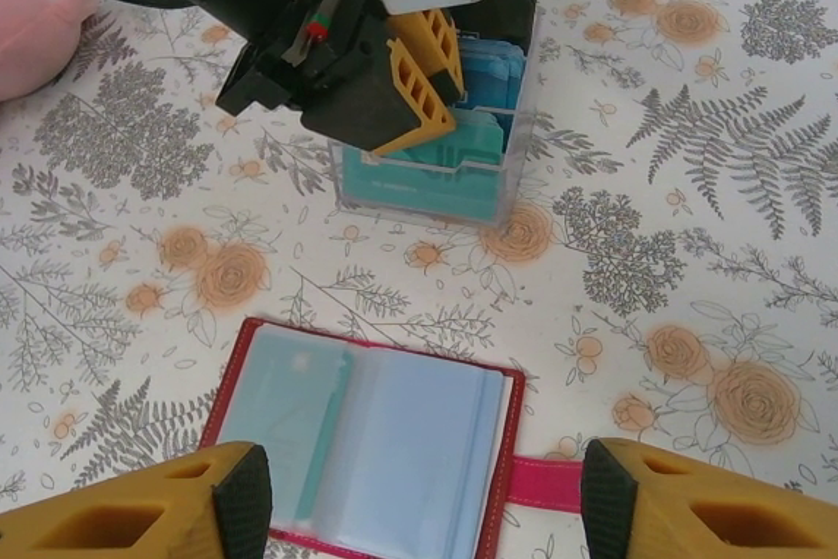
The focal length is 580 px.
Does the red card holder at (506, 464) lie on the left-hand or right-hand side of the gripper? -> right
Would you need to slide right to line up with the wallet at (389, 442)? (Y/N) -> N
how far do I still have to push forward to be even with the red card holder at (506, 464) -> 13.4 cm
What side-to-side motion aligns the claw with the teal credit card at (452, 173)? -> 1.6 cm to the right
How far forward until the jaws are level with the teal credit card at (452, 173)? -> 23.6 cm
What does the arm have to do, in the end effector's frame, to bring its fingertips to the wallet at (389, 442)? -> 1.7 cm to the left, 13.5 cm down, 14.6 cm forward
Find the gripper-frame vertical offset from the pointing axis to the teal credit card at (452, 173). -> 2.6 cm down
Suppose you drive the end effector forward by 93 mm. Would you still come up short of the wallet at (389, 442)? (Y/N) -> Y
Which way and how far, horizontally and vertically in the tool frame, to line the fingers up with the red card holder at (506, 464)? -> 3.9 cm to the right, 13.7 cm down
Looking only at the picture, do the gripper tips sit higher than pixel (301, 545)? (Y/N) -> Y
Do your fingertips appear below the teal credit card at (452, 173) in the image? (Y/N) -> Y
